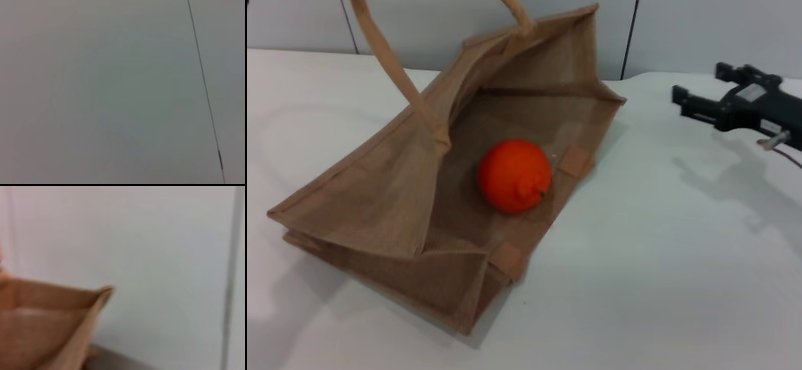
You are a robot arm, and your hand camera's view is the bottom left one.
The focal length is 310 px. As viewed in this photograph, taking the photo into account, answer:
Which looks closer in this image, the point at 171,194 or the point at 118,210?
the point at 171,194

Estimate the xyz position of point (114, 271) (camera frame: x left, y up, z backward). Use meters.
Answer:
(0.010, 0.008, -0.410)

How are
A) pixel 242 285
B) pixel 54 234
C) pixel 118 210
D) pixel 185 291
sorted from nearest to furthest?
1. pixel 242 285
2. pixel 185 291
3. pixel 118 210
4. pixel 54 234

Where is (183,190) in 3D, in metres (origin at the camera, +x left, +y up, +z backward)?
(-0.060, 0.086, -0.314)

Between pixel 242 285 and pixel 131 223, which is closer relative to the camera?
pixel 242 285

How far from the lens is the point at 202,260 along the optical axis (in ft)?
1.031

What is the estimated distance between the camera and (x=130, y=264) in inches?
15.27

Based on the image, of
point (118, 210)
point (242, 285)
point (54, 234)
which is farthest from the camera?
point (54, 234)

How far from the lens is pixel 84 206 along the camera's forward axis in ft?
1.403

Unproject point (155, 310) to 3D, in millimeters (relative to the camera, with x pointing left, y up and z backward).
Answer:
(-40, -39, -373)

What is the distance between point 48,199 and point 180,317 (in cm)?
27.0

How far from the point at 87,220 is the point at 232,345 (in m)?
0.245

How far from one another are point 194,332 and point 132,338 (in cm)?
10.0

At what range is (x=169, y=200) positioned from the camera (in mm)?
328

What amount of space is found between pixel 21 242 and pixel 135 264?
266 millimetres

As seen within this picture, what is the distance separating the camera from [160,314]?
0.370 meters

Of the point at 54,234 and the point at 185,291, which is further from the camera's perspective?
the point at 54,234

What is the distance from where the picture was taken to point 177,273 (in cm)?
34.0

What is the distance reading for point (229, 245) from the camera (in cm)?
29.0

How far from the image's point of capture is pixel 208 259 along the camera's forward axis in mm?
309

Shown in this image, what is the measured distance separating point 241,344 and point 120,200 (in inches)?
8.26

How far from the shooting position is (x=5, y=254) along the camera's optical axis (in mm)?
611

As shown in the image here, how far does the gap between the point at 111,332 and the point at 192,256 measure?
17.6 centimetres
